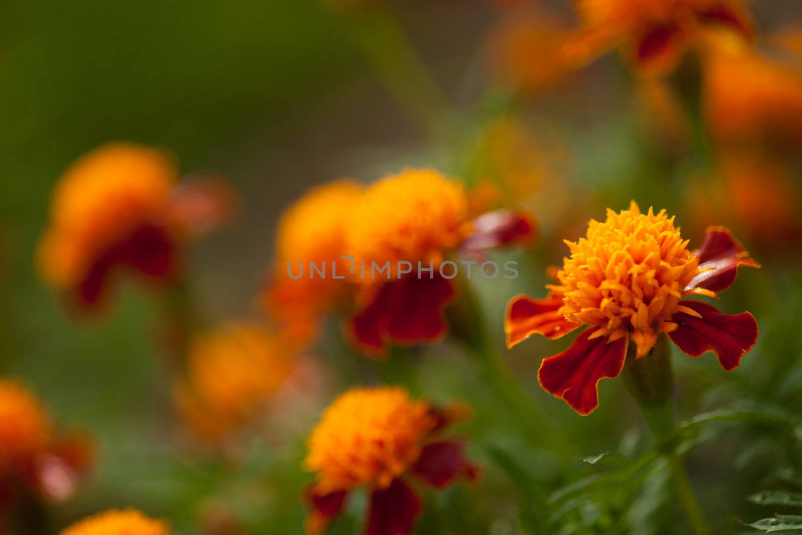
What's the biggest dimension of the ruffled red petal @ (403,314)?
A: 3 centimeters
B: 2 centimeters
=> B
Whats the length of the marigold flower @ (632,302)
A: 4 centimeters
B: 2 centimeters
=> A
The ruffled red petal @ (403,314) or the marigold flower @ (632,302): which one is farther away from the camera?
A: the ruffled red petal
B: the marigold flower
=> A
